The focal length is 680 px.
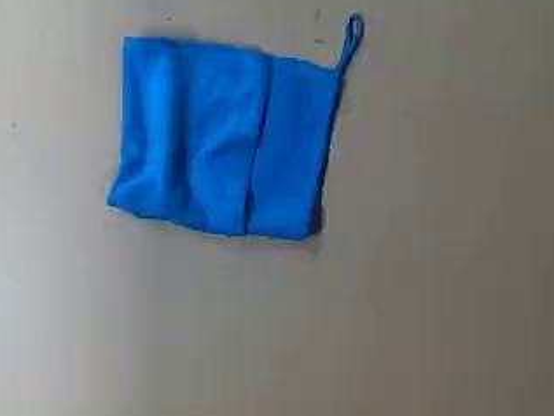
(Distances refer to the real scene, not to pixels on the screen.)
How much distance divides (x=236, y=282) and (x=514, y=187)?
9.62 inches

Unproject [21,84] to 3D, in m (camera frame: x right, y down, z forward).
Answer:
(-0.211, -0.101, 0.565)

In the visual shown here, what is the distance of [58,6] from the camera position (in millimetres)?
562

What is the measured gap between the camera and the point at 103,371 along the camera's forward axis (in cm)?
57.8

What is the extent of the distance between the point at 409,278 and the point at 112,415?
0.29 metres

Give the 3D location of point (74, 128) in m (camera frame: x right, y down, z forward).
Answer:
(-0.169, -0.065, 0.568)

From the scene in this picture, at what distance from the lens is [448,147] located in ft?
1.88

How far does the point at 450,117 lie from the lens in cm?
57.1

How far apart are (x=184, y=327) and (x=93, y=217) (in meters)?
0.12

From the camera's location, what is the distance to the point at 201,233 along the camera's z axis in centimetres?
57.3

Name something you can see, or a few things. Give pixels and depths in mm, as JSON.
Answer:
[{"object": "dishcloth", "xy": [229, 137], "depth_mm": 561}]

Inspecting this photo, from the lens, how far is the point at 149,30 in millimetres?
564

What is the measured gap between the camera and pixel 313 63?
1.858ft

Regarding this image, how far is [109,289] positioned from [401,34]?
0.32 meters

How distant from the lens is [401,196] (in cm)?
57.4
